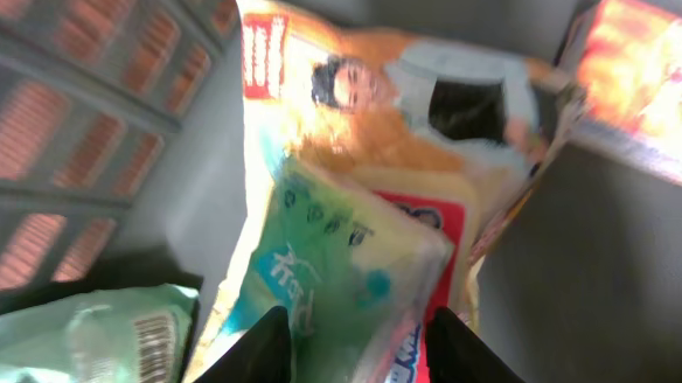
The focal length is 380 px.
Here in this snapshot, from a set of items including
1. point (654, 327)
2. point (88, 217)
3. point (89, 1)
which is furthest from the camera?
point (654, 327)

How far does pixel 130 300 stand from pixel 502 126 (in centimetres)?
14.0

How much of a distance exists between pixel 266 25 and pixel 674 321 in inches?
7.96

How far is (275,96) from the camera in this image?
4.80 inches

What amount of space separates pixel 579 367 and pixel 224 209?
6.57 inches

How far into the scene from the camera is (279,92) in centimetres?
12.1

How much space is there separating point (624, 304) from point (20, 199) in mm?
221

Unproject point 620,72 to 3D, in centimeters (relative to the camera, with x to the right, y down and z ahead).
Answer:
(10.7, -4.5, 14.0)

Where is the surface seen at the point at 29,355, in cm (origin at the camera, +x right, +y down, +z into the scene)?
(-8.9, 4.7, 11.0)

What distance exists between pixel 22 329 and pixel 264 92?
102mm

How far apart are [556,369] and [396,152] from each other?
12.7cm

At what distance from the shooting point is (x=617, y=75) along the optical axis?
140 mm

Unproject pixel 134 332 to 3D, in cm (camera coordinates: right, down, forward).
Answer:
(-7.1, 4.9, 13.3)

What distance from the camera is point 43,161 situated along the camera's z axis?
10.7 cm

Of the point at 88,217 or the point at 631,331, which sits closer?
the point at 88,217

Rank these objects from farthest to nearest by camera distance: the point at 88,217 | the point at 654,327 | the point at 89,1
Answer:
the point at 654,327 > the point at 88,217 > the point at 89,1

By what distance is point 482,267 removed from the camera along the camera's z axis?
161mm

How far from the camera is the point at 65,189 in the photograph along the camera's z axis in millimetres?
118

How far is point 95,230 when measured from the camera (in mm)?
138

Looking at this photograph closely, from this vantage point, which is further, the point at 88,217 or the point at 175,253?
the point at 175,253

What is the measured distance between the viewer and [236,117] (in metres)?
0.16

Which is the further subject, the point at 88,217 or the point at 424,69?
the point at 88,217

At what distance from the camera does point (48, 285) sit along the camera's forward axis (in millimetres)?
132
